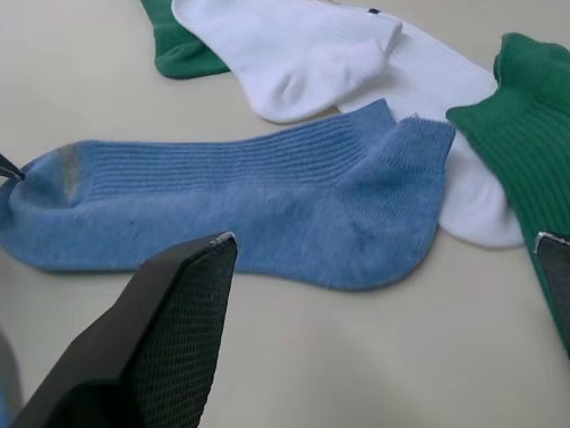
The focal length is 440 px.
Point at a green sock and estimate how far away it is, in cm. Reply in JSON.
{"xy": [185, 57], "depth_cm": 29.3}
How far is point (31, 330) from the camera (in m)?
0.179
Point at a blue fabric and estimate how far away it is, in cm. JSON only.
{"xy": [328, 202], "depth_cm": 19.2}
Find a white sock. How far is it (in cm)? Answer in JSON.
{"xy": [426, 80], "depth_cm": 24.4}
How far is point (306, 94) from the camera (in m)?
0.245
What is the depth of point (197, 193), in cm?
21.1
